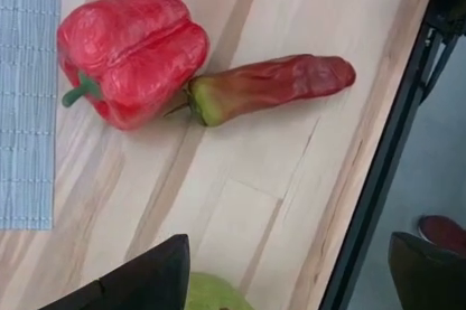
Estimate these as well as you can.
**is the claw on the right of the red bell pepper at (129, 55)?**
yep

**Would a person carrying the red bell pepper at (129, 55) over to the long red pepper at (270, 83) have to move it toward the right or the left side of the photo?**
right

